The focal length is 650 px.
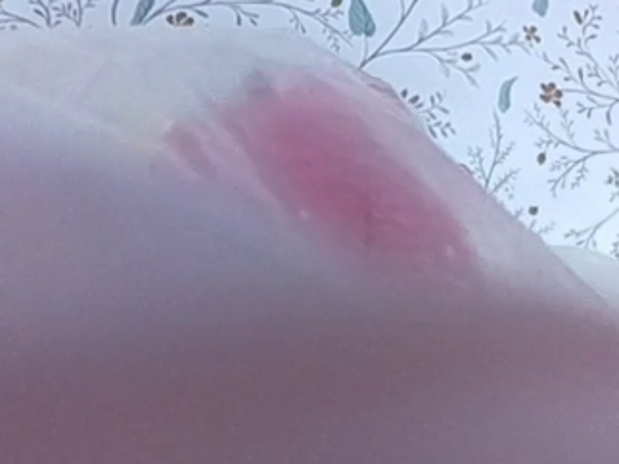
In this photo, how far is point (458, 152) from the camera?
0.36m

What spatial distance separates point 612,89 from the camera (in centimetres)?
41.9

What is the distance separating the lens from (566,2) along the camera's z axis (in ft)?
1.41

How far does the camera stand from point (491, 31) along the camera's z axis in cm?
39.9

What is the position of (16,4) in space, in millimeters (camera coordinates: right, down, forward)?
(-159, -121, 314)

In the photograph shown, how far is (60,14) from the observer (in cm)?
32.0

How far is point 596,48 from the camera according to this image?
425 millimetres

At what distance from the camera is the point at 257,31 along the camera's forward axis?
34.9 cm

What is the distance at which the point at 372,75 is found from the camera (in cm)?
36.2

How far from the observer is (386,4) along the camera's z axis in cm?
38.1
